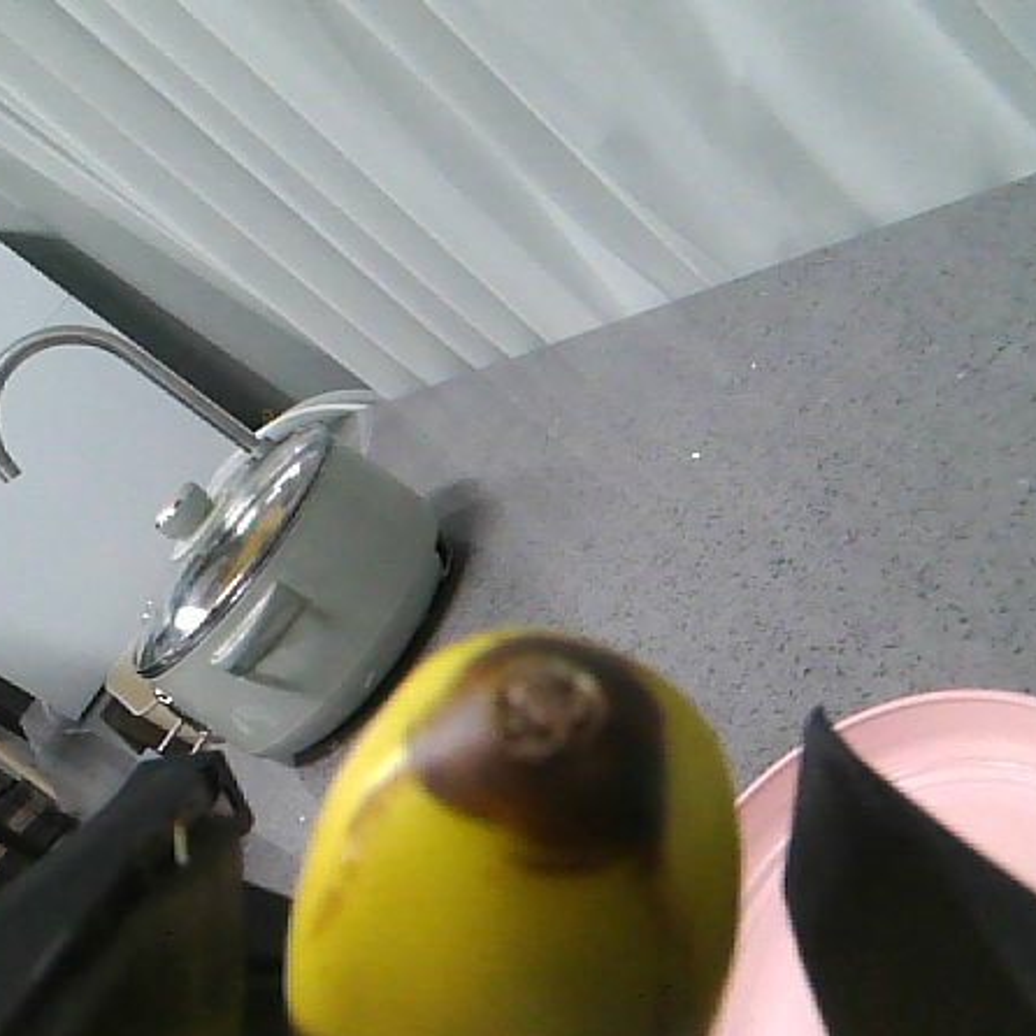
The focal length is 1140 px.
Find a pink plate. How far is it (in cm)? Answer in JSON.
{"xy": [1018, 772], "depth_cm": 35.7}
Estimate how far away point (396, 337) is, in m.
1.262
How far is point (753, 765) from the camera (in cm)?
47.7
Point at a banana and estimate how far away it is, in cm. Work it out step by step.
Pixel: (514, 927)
Edges: (303, 872), (737, 872)
Size in the image = 737 - 303 = 434 px
Real size ≈ 3.1 cm
Distance from the camera = focal length · real size / size in the image = 1140 · 3.1 / 434 = 8.1 cm
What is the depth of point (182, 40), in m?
0.966
